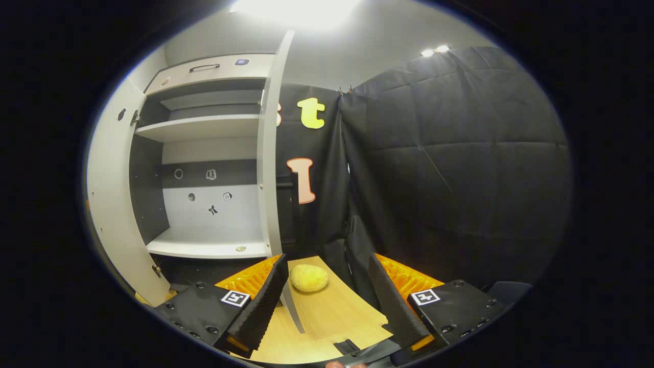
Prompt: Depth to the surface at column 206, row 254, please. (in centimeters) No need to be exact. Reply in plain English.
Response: 37 centimetres.

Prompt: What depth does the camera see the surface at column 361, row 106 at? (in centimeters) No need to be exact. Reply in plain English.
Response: It's roughly 97 centimetres from the lens.

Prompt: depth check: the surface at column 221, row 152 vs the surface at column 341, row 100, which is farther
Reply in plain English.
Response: The surface at column 341, row 100 lies farther out.

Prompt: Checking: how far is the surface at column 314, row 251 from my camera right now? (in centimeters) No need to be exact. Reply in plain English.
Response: 109 centimetres, roughly.

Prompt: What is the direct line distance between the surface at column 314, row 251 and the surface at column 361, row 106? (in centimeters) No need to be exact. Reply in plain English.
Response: Around 118 centimetres.

